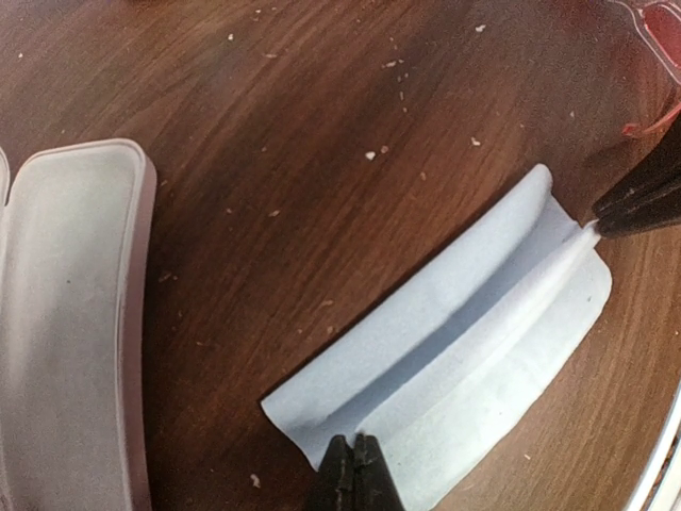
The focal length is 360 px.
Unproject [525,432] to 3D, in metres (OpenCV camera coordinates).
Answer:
(0.064, 0.061, 0.111)

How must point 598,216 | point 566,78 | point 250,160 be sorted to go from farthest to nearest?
point 566,78
point 250,160
point 598,216

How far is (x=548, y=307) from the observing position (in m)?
0.12

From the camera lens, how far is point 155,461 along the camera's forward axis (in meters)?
0.10

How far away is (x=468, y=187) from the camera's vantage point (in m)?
0.13

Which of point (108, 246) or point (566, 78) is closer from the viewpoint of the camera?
point (108, 246)

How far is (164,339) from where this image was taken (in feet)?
0.36

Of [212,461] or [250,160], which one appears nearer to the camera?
[212,461]

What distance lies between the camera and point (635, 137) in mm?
146

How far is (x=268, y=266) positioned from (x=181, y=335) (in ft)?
0.13

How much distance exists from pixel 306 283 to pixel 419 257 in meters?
0.04

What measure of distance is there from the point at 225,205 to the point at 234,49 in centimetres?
7.8

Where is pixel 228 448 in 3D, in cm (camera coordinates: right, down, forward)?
(-4.0, 6.0, 10.4)

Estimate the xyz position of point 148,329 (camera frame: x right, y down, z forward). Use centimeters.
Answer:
(-7.0, 2.2, 11.0)

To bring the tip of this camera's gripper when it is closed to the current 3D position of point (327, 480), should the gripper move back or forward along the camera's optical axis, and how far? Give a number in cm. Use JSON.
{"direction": "back", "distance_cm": 2.4}

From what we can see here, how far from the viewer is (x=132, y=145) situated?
0.11 metres

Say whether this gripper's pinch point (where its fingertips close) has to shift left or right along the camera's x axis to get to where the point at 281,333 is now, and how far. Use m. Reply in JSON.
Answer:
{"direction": "left", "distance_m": 0.023}

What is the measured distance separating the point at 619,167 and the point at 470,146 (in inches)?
3.40

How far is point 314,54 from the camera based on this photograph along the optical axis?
137 mm

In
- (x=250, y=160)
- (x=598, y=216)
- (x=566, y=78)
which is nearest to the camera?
(x=598, y=216)

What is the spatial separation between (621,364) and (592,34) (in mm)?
201

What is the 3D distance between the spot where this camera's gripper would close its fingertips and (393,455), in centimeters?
2.1

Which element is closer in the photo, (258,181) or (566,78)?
(258,181)

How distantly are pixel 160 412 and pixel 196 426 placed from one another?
14 mm

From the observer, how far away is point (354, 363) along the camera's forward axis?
11.2cm

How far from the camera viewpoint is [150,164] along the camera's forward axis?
112 mm

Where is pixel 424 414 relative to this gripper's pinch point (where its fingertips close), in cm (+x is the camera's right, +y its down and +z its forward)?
(2.3, -0.4, 1.7)
